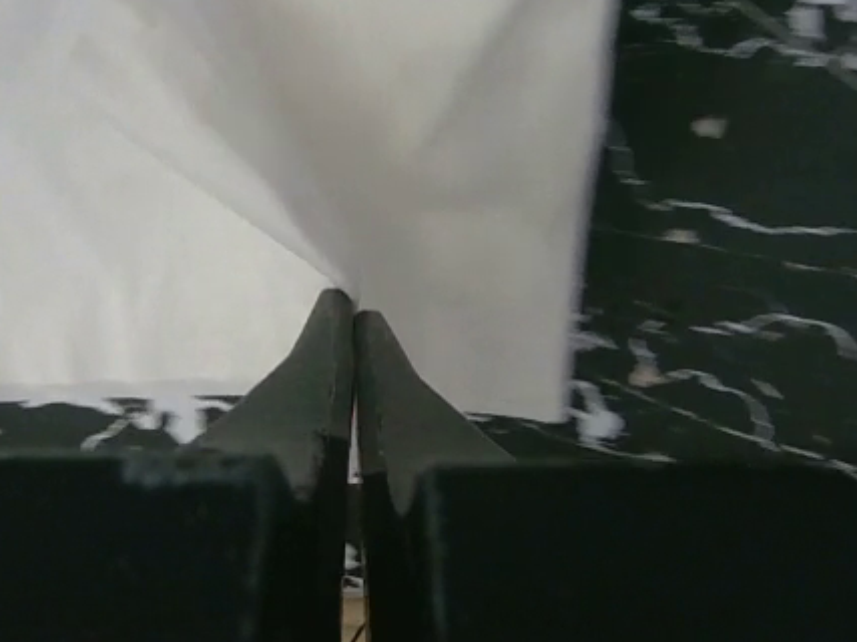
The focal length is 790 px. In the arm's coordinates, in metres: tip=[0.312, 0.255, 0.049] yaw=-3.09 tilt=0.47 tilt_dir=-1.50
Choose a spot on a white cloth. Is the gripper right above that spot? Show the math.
White cloth: at (143, 39)
Spot straight below the gripper: (357, 234)
Offset right in the picture ~ -0.045 m
Offset up in the picture ~ 0.046 m
Picture right, in the arm's axes = (cos(yaw), sin(yaw)) = (cos(-3.09), sin(-3.09)) = (-0.999, -0.052)
Picture up, in the arm's axes = (-sin(yaw), cos(yaw)) = (0.052, -0.999)
Move = offset right * picture right + offset up * picture up = -0.045 * (-0.999, -0.052) + 0.046 * (0.052, -0.999) = (0.047, -0.044) m
Target = tip + move = (0.312, 0.255) + (0.047, -0.044) = (0.359, 0.211) m
Distance to move = sqrt(0.047**2 + (-0.044)**2) = 0.064 m
Lined up (within 0.02 m)? 0.064 >= 0.02, so no
